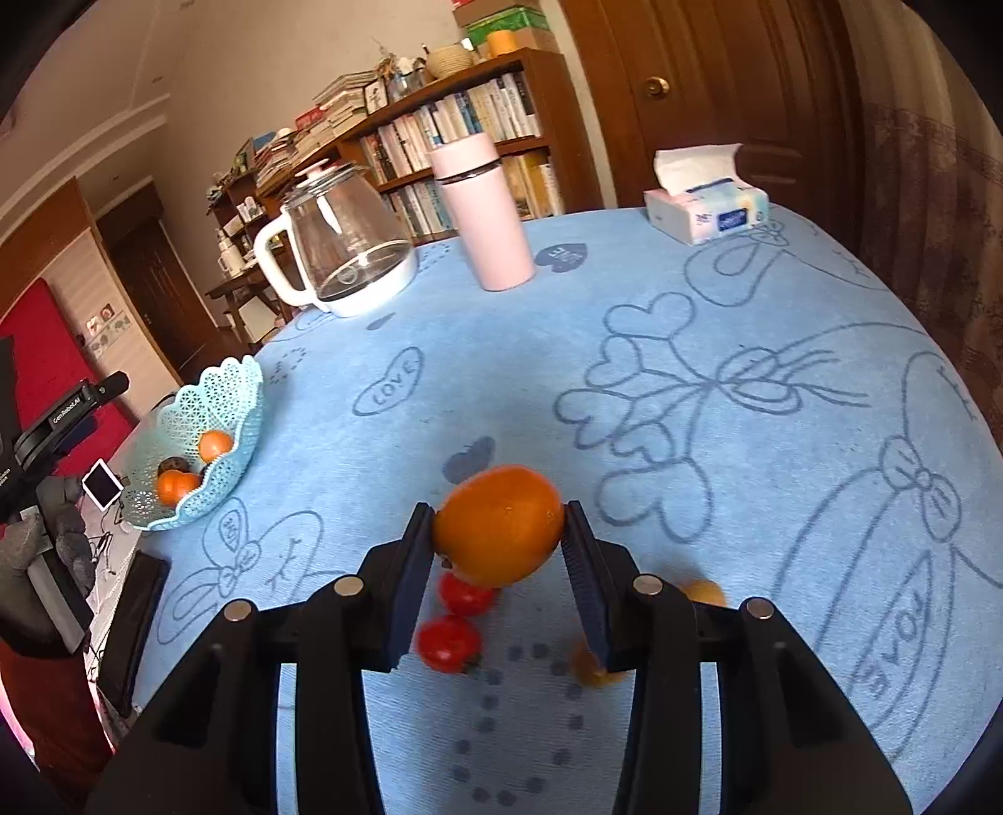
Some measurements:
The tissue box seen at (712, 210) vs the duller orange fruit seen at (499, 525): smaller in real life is the duller orange fruit.
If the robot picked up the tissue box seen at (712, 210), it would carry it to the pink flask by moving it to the left in the frame.
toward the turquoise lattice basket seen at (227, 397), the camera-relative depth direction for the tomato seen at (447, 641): farther
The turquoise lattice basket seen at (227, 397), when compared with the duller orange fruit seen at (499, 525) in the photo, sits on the left.
